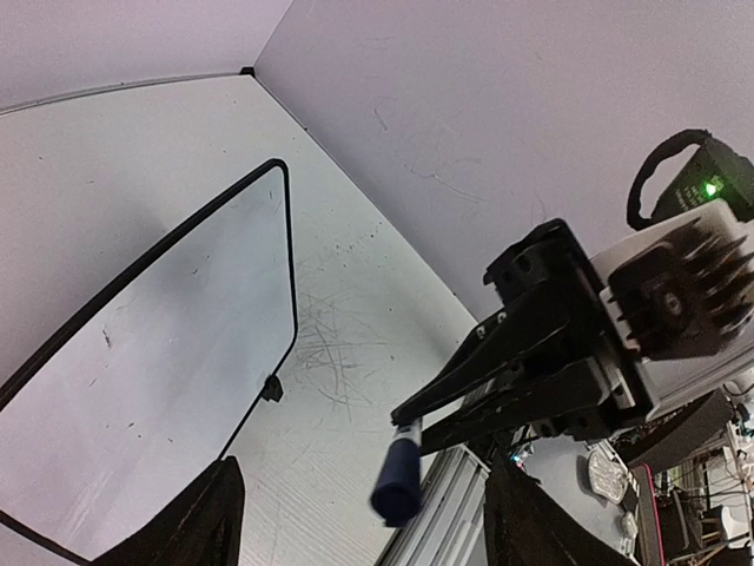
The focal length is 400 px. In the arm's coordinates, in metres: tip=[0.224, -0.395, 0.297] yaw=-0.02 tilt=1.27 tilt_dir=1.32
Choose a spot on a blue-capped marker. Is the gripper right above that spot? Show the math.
Blue-capped marker: at (396, 495)
Going straight down, the gripper lands at: (164, 526)
Offset right in the picture: about 0.011 m
Offset up in the picture: about -0.004 m
Picture right, in the arm's axes = (cos(yaw), sin(yaw)) = (cos(-0.02), sin(-0.02)) = (1.000, -0.020)
Picture up, in the arm's axes = (-sin(yaw), cos(yaw)) = (0.020, 1.000)
Move = offset right * picture right + offset up * picture up = 0.011 * (1.000, -0.020) + (-0.004) * (0.020, 1.000) = (0.011, -0.004) m
New position = tip + move = (0.224, -0.395) + (0.011, -0.004) = (0.235, -0.399) m
Distance to move = sqrt(0.011^2 + (-0.004)^2) = 0.012 m
Lined up (within 0.02 m)? 0.012 < 0.02, so yes
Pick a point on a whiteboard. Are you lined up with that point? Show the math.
Whiteboard: at (145, 386)
Going straight down, the gripper lands at: (164, 526)
Offset right in the picture: about -0.051 m
Offset up in the picture: about 0.066 m
Picture right, in the arm's axes = (cos(yaw), sin(yaw)) = (cos(-0.02), sin(-0.02)) = (1.000, -0.020)
Picture up, in the arm's axes = (-sin(yaw), cos(yaw)) = (0.020, 1.000)
Move = offset right * picture right + offset up * picture up = -0.051 * (1.000, -0.020) + 0.066 * (0.020, 1.000) = (-0.050, 0.067) m
New position = tip + move = (0.224, -0.395) + (-0.050, 0.067) = (0.174, -0.328) m
Distance to move = sqrt((-0.050)^2 + 0.067^2) = 0.084 m
Lined up (within 0.02 m)? 0.084 >= 0.02, so no
